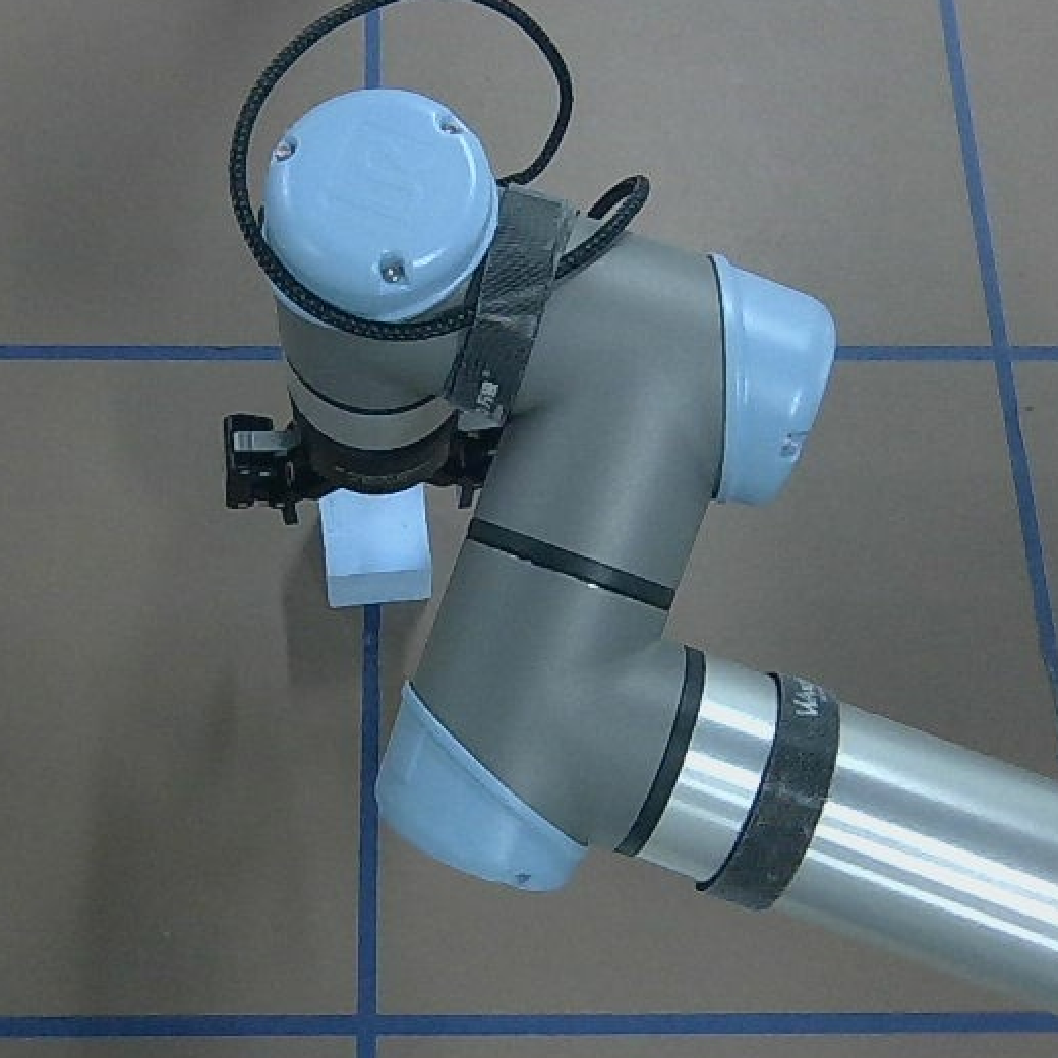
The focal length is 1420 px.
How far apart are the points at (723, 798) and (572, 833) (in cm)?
5.1
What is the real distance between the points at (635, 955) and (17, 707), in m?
0.374
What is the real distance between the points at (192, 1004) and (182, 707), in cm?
16.3
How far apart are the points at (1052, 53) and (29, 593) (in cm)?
77.7
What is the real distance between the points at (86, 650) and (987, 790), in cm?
52.3
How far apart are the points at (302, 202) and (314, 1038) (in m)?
0.487
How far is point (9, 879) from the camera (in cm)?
78.8
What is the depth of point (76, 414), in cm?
88.5
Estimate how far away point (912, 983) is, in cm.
76.7
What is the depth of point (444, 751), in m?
0.466
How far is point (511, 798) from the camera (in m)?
0.459
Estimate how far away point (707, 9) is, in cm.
99.6
